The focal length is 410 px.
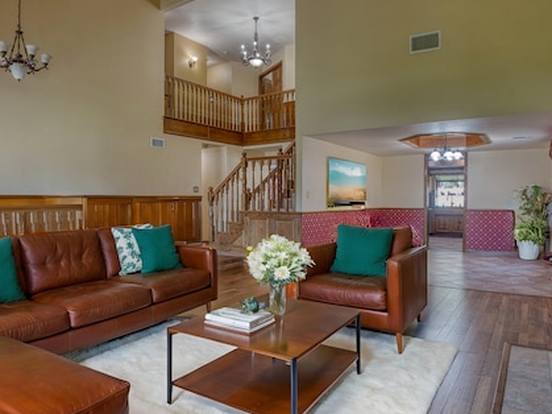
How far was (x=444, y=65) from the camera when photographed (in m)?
5.24

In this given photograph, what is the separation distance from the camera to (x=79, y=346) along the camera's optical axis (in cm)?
274

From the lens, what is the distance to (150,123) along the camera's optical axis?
25.7 feet

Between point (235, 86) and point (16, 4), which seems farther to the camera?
point (235, 86)

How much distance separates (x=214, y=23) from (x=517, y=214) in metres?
7.52

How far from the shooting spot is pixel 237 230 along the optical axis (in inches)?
330

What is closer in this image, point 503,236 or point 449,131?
point 449,131

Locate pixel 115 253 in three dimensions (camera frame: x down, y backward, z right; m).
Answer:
(0.43, -3.66, -1.45)

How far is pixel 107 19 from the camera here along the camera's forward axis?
7197 mm

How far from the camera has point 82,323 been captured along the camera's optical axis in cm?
275

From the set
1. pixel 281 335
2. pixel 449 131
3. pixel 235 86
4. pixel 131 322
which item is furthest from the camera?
pixel 235 86

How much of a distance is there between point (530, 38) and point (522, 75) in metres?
0.41

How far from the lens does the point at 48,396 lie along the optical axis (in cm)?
131

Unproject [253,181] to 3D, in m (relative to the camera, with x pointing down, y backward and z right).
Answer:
(-0.50, -8.11, -0.45)

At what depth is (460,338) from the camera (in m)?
3.33

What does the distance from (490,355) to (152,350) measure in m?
2.51

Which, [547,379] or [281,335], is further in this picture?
[547,379]

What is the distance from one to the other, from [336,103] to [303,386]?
477 centimetres

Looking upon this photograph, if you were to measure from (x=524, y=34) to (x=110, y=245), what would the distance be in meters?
5.11

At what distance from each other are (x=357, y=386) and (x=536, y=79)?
4.25 m

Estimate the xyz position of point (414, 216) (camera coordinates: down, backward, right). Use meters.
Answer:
(0.24, -9.41, 3.19)

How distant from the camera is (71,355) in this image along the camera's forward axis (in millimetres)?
2913

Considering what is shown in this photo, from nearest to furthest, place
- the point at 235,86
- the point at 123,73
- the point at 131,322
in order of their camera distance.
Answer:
the point at 131,322 < the point at 123,73 < the point at 235,86
